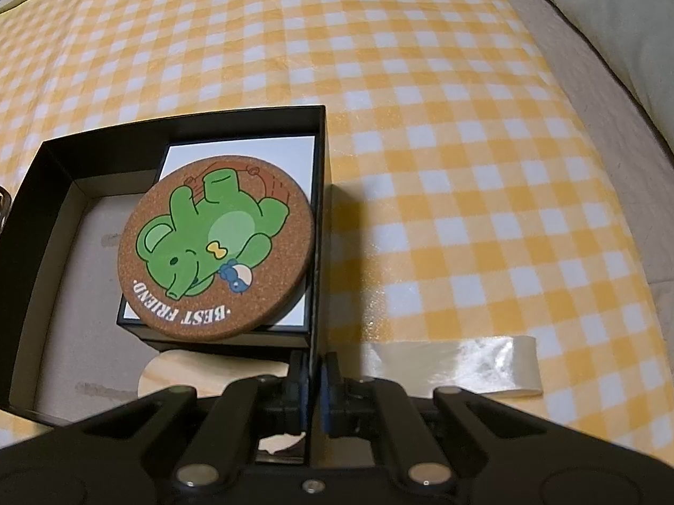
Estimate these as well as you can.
The cork coaster located at (215, 247) stays put; if you carried the black box located at (37, 317) there, would you move it right or left across the image?
right
In terms of width, is the cork coaster located at (215, 247) smaller than 7.4 inches? Answer yes or no.
Yes
